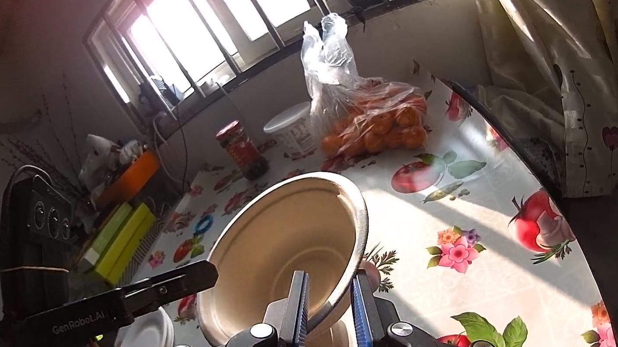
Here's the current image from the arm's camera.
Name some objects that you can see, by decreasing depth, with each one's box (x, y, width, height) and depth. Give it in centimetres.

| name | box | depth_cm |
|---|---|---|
| orange box | [95, 150, 65, 60] | 68.8 |
| blue ring | [195, 214, 18, 20] | 56.0 |
| glass jar | [216, 120, 53, 61] | 54.8 |
| white plastic tub | [264, 102, 52, 57] | 52.2 |
| plastic bag of oranges | [301, 14, 126, 143] | 44.0 |

